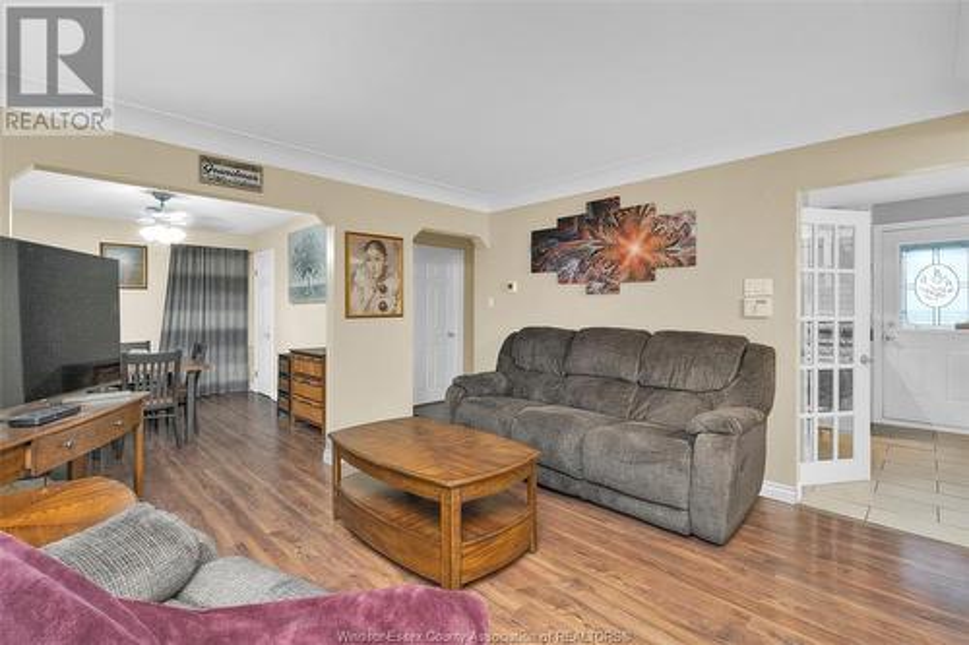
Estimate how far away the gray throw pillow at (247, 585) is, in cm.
110.7
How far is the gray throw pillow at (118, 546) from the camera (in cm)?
104.7
